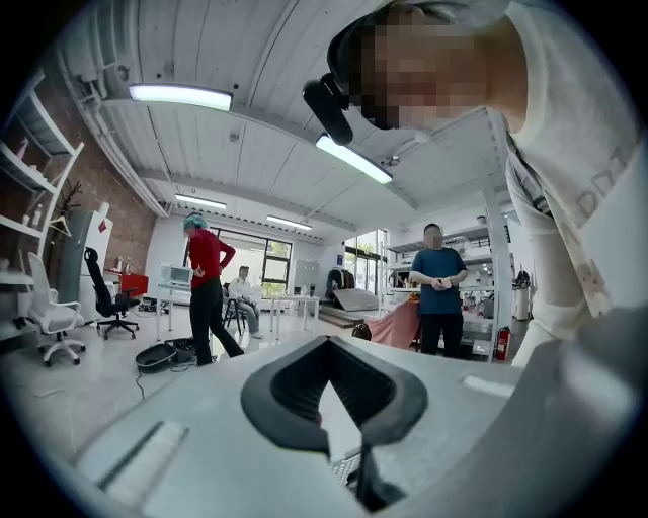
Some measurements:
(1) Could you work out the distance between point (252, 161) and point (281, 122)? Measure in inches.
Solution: Around 39.5 in, point to point.
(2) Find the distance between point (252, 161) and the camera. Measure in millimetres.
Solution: Approximately 2142 mm.
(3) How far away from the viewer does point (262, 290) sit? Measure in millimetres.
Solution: About 5021 mm from the camera.
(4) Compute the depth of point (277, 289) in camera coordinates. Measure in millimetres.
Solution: Roughly 5289 mm from the viewpoint.
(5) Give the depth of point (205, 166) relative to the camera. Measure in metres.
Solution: Maybe 2.100 m.
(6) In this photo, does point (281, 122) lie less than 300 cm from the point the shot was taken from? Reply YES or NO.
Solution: YES
